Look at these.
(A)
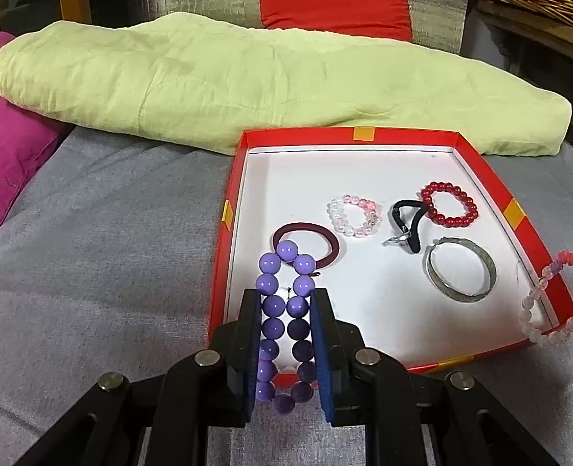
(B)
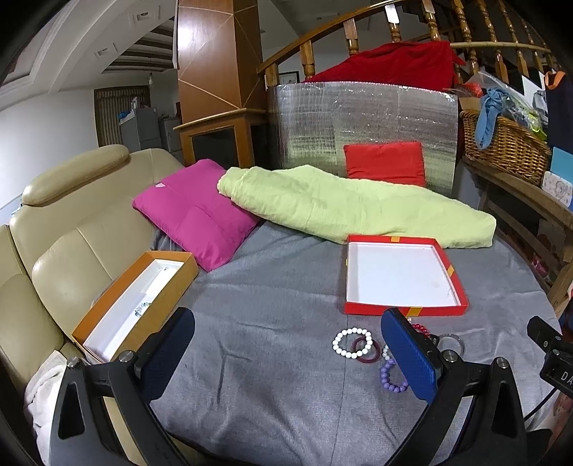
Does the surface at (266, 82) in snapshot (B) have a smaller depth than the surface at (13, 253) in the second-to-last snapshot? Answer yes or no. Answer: No.
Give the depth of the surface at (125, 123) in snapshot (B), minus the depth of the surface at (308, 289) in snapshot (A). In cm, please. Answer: 280.3
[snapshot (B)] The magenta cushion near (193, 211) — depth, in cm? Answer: 59.7
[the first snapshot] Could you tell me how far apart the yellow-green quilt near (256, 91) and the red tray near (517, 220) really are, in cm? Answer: 30.6
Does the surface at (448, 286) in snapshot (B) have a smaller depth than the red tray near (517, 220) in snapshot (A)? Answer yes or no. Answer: No.
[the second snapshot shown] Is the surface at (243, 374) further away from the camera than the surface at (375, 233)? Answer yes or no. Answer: No.
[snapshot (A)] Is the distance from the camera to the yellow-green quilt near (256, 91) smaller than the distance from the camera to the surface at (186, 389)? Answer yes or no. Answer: No.
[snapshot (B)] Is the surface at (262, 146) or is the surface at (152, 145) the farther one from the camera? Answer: surface at (152, 145)
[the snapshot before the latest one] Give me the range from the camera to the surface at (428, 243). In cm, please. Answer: 24.4
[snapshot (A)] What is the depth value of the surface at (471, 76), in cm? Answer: 36.6
